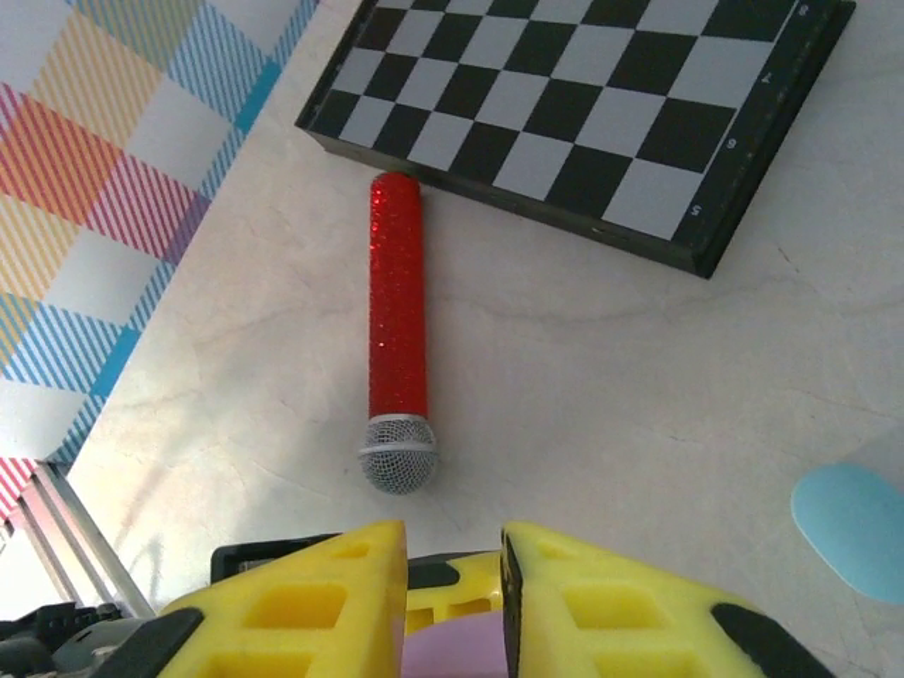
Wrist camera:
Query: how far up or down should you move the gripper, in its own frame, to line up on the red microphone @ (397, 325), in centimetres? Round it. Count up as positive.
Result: -8
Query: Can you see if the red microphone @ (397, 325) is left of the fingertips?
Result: Yes
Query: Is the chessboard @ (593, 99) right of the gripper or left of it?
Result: right
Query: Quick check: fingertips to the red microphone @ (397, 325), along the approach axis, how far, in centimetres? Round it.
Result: 27
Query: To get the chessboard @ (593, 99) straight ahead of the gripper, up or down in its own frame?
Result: up
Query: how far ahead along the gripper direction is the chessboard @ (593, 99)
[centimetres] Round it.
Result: 30
